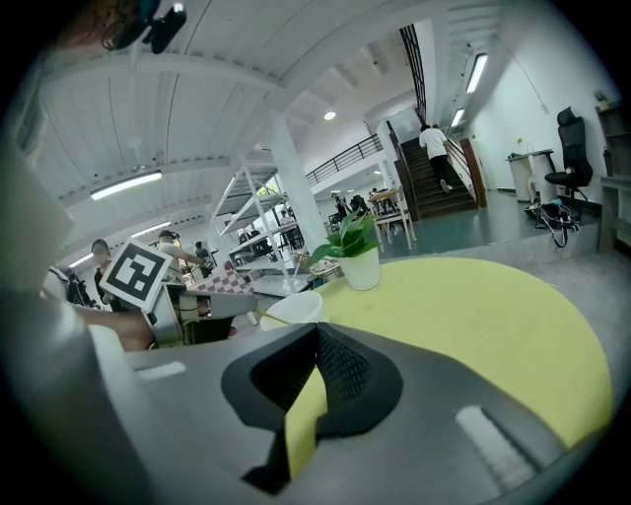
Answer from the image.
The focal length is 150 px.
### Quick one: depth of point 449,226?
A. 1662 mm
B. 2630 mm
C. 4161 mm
A

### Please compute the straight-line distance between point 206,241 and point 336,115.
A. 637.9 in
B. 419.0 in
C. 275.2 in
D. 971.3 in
C

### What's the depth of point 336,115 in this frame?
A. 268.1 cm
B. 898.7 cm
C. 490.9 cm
C

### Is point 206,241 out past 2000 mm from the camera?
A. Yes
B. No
A

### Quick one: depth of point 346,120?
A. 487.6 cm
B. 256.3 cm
A

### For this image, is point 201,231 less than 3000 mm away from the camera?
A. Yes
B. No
B

